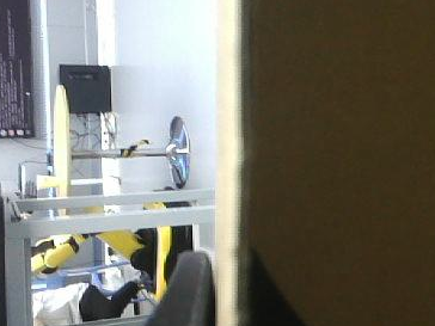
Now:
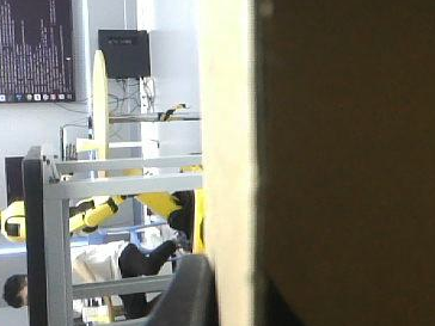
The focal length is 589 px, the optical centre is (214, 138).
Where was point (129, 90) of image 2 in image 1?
[90, 125]
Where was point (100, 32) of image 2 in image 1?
[62, 67]
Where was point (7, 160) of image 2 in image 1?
out of view
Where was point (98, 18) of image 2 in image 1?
[58, 53]
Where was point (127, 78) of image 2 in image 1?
[88, 113]
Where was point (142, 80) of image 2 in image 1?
[103, 116]
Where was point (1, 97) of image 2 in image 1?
out of view
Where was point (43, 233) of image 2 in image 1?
[4, 273]
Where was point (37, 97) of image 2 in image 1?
out of view
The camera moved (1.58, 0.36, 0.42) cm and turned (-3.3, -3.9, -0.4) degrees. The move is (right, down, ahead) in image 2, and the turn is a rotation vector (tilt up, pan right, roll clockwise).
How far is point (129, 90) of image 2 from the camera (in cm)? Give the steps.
Match in image 1: (90, 125)
Lens distortion: small
With the camera's turn undone = (90, 125) rotated by (3.3, 3.9, 0.4) degrees = (131, 91)
Disparity in x = 131 - 129 = 2 px, too small to triangulate
Depth by eye: about 467.9 cm
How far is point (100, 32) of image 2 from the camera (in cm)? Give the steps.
Match in image 1: (62, 67)
Lens distortion: small
With the camera's turn undone = (62, 67) rotated by (3.3, 3.9, 0.4) degrees = (104, 33)
Disparity in x = 104 - 100 = 4 px, too small to triangulate
Depth by eye: about 459.8 cm
